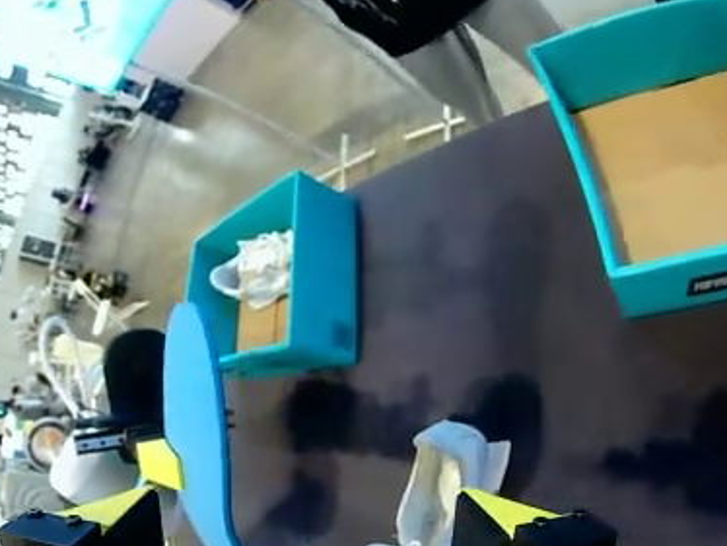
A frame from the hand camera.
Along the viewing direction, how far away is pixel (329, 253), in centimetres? 65.5 centimetres.
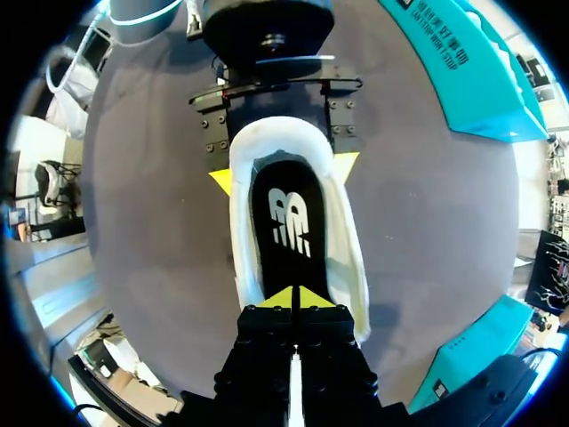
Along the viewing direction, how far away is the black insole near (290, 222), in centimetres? 15.1 centimetres.
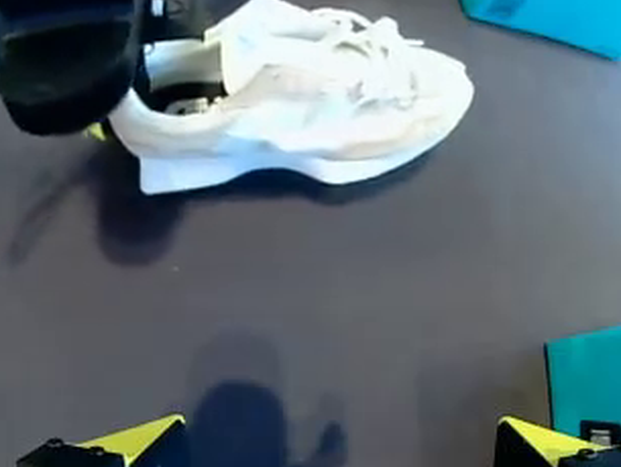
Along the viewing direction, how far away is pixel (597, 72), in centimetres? 50.7 centimetres.
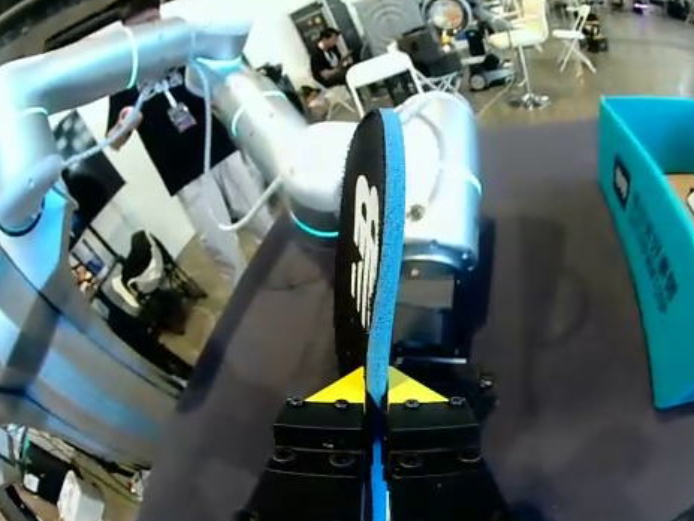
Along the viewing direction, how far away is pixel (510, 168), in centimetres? 48.3 centimetres.
